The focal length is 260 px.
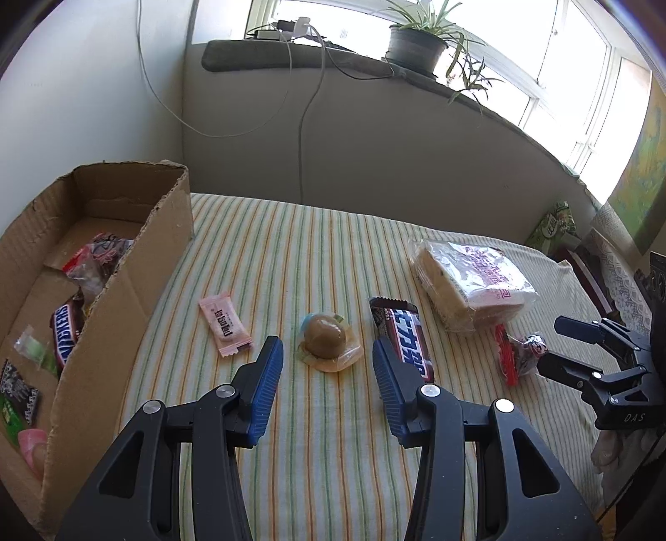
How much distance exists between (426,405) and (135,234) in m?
0.246

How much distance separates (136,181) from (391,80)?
0.511 metres

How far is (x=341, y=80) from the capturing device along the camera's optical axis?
414 millimetres

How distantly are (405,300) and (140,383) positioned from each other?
203 millimetres

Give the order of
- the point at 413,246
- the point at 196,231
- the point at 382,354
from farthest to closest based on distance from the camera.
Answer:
the point at 413,246
the point at 196,231
the point at 382,354

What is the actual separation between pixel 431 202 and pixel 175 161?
2.187 ft

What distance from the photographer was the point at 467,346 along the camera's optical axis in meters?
0.186

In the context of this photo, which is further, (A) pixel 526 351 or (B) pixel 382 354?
(A) pixel 526 351

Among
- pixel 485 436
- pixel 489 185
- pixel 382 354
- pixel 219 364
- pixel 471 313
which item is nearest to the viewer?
pixel 485 436

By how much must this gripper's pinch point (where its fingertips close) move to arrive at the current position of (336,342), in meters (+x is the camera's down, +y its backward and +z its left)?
(0.005, -0.023, -0.005)

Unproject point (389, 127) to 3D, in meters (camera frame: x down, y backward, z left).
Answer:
(-0.333, -0.494, -0.138)

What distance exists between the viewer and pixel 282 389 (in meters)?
0.137

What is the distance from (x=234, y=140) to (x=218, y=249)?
1.417 feet

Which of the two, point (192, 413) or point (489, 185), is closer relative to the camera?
point (192, 413)

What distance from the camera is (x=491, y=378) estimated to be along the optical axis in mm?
168

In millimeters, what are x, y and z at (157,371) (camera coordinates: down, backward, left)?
(57, -122, 102)

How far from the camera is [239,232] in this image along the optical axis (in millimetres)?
216

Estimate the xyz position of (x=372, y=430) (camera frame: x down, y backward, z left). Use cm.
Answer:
(9.1, -13.0, -2.7)

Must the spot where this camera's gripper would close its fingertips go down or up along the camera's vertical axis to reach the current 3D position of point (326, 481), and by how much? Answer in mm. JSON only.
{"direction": "down", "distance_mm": 74}

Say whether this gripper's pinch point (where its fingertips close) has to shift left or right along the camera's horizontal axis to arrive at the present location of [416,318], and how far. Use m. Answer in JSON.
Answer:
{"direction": "right", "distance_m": 0.063}

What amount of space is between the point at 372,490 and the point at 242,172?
0.628m

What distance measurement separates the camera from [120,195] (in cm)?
17.5

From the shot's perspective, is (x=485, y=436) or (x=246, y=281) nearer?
(x=485, y=436)

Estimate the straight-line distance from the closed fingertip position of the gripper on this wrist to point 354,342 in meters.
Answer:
0.042

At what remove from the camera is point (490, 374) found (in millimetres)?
171

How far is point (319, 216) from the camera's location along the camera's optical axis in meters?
0.256

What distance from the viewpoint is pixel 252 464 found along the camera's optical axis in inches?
4.04
